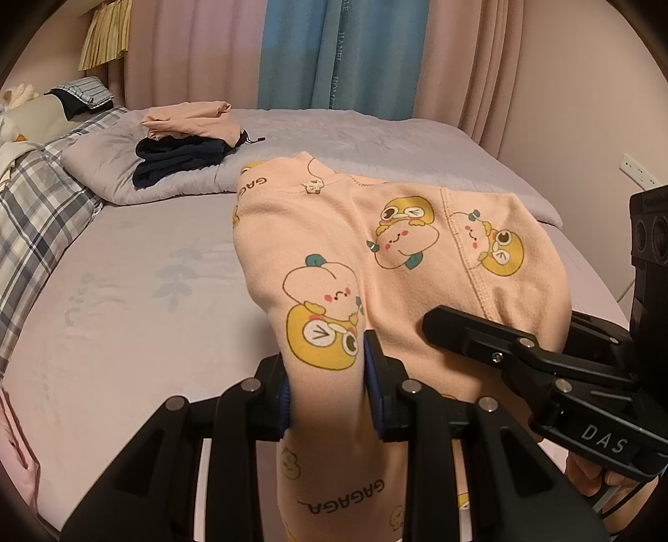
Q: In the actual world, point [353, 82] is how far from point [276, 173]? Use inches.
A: around 44.0 inches
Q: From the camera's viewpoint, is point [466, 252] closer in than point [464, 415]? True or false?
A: false
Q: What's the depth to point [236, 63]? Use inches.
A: around 31.4 inches
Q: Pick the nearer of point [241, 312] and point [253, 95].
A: point [241, 312]
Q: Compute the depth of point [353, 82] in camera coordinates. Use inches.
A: around 36.8 inches
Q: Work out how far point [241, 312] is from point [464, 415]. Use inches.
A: around 11.1 inches
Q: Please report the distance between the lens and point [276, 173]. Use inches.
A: around 6.1 inches
